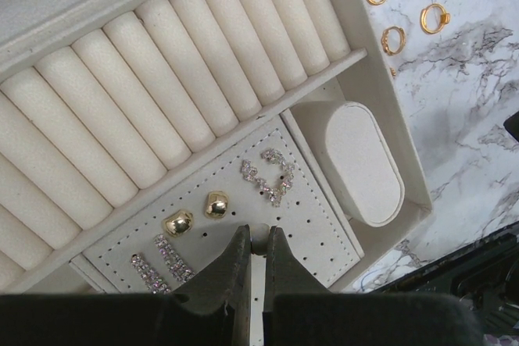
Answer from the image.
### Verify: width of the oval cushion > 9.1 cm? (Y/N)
N

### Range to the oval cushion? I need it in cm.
It's 17 cm away.

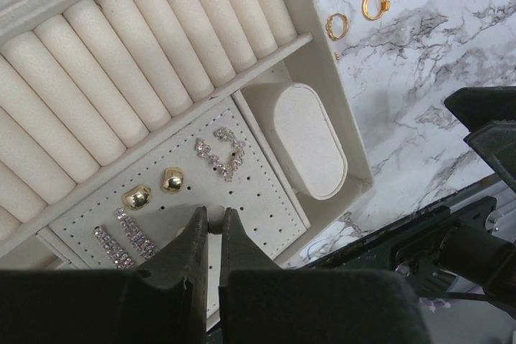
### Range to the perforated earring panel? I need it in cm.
It's 17 cm away.

